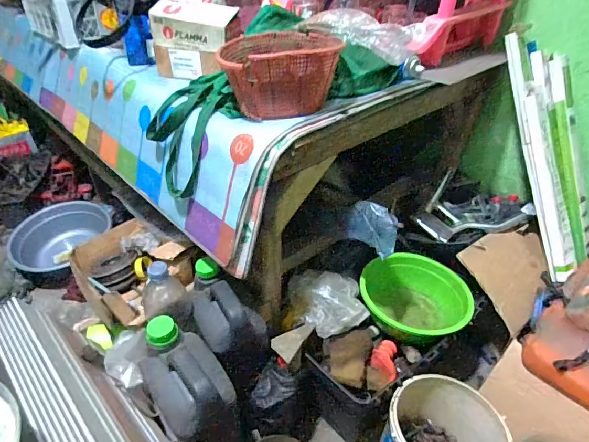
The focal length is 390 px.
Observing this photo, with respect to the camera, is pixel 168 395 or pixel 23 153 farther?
pixel 23 153

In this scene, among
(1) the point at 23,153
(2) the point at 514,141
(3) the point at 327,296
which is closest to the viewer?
(3) the point at 327,296

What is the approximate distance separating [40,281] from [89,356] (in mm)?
596

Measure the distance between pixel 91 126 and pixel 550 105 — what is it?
3.405 feet

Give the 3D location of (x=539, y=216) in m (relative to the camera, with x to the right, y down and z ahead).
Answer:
(0.529, -0.011, 0.888)

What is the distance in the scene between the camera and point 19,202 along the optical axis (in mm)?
1305

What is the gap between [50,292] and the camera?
103.8cm

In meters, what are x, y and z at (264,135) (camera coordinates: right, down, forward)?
(-0.046, -0.128, 0.576)

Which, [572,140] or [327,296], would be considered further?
[572,140]

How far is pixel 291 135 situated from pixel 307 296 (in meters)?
0.37

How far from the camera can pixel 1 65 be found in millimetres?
1302

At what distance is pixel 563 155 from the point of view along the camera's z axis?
0.89m

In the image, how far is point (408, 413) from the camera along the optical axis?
2.522 feet

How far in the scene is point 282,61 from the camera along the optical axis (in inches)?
21.62

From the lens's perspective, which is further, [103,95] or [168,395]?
[103,95]

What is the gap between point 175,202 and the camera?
707mm

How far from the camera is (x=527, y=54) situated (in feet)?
2.81

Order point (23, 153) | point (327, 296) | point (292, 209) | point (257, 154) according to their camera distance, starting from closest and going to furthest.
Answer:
point (257, 154)
point (292, 209)
point (327, 296)
point (23, 153)

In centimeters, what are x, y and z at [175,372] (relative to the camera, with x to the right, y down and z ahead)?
(-18.4, 23.4, 58.3)

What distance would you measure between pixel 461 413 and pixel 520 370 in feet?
0.49

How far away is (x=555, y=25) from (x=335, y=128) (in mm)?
625

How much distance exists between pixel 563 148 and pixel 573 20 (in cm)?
26.5

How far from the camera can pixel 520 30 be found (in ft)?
2.73
